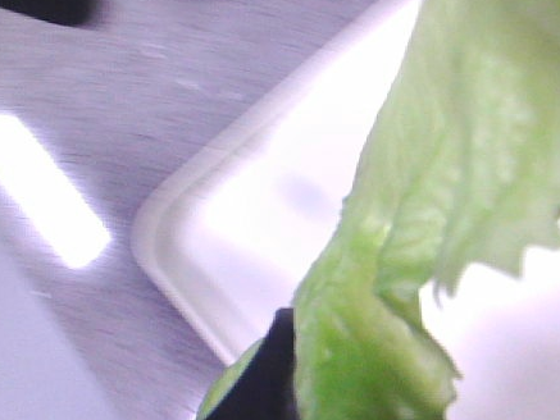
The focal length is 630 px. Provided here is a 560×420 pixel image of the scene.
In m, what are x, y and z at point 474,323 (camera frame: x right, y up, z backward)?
(0.083, -0.049, -0.270)

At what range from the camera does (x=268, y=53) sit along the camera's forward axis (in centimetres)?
39.8

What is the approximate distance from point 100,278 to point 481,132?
0.30m

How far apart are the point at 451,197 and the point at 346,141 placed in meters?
0.26

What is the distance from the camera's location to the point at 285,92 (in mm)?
375

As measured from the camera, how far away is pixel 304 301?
0.10 m

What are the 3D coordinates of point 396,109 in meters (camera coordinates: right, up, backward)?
(0.017, 0.015, -0.092)

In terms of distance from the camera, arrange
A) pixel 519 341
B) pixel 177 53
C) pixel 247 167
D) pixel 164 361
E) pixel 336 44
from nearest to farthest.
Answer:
pixel 519 341, pixel 164 361, pixel 247 167, pixel 336 44, pixel 177 53

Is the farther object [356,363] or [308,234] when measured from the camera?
[308,234]

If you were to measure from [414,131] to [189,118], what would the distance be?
1.033ft

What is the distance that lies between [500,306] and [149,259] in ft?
0.58

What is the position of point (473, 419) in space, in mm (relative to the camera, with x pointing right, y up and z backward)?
(77, -83, -251)

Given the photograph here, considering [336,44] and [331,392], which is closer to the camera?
[331,392]

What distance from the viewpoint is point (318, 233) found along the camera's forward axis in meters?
0.31

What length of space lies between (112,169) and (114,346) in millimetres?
112

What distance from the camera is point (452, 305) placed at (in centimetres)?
27.2

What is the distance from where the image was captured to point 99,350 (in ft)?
1.06

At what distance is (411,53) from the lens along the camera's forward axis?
3.63 inches

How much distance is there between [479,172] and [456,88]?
0.01 meters

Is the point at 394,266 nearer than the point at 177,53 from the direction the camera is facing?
Yes

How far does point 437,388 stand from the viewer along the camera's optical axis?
3.09 inches

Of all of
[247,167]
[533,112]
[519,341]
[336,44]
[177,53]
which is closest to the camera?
[533,112]

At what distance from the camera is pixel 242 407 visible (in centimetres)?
8.2
